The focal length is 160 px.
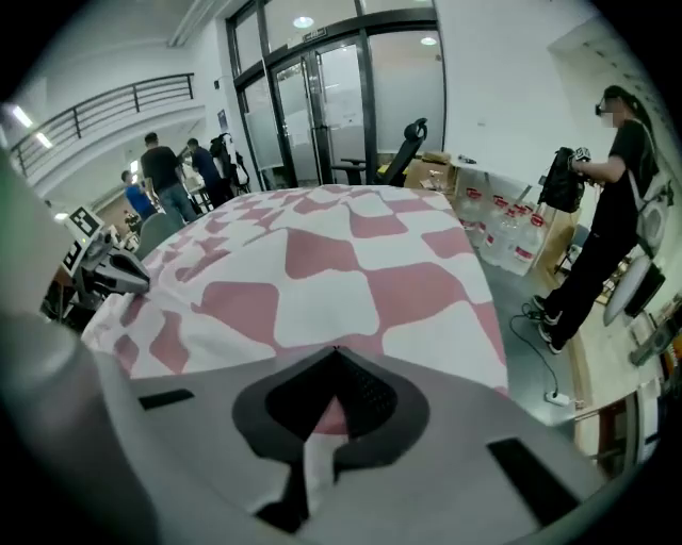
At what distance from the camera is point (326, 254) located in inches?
7.49

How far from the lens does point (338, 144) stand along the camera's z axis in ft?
7.007

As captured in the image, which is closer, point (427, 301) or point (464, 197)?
point (427, 301)

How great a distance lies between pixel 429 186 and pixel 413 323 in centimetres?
171.5

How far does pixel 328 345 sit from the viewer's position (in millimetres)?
122

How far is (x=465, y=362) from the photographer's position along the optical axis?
87 mm

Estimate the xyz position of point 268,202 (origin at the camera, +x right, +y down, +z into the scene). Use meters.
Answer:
(-0.190, -0.179, 0.391)

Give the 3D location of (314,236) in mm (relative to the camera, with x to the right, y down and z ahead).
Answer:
(-34, -45, 216)

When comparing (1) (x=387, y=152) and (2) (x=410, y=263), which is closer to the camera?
(2) (x=410, y=263)

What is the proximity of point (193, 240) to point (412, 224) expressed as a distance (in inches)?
17.62

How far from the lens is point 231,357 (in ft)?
0.350

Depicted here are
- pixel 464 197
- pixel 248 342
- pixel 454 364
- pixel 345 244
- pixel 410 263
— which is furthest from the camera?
pixel 464 197

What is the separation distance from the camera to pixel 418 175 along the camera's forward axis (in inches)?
56.45

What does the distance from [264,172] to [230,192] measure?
86.8 centimetres

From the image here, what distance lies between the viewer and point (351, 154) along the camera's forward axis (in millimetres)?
2176

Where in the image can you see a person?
(605, 195)

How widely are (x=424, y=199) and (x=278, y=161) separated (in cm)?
345.0

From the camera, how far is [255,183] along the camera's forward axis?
10.203ft
